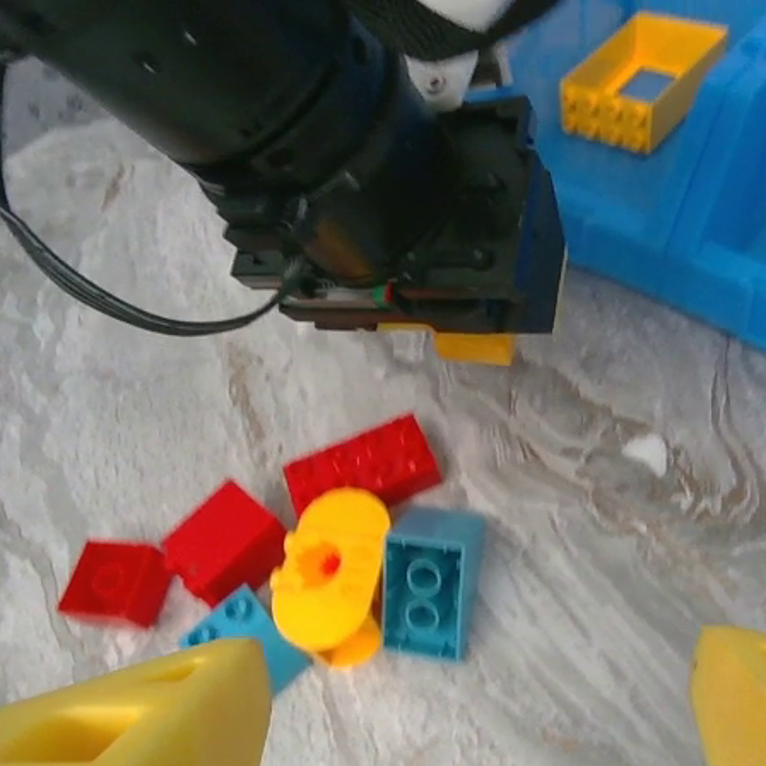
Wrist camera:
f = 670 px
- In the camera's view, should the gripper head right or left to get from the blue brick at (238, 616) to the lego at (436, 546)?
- right
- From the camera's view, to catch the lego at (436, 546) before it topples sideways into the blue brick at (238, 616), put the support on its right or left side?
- left
